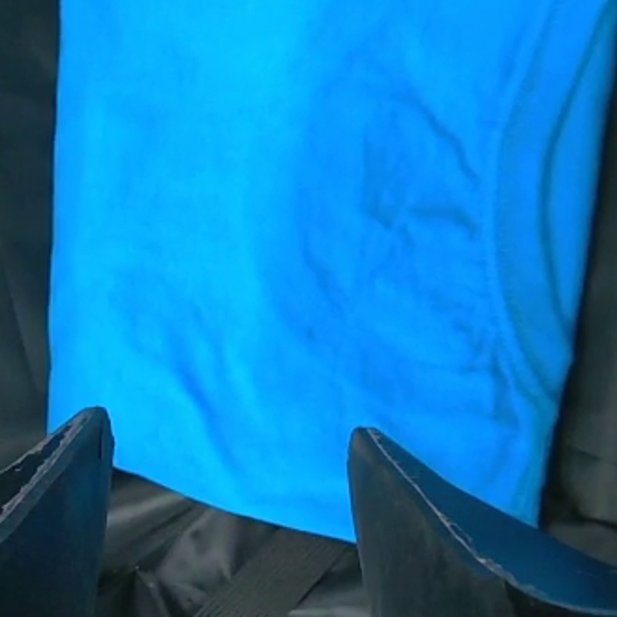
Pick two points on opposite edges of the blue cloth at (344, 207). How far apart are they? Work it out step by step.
Real size ≈ 19.7 cm
Endpoints: (55, 197), (589, 216)
Apparent size = √((589 − 55)² + (216 − 197)²) = 534 px
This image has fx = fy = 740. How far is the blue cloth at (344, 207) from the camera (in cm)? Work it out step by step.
Depth = focal length × real size / apparent size = 740 × 19.7 / 534 = 27.3 cm
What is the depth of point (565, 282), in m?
0.253
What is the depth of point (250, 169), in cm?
27.4
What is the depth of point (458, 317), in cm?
26.0
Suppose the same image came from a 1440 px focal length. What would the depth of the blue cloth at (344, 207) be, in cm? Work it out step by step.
Depth = focal length × real size / apparent size = 1440 × 19.7 / 534 = 53.1 cm
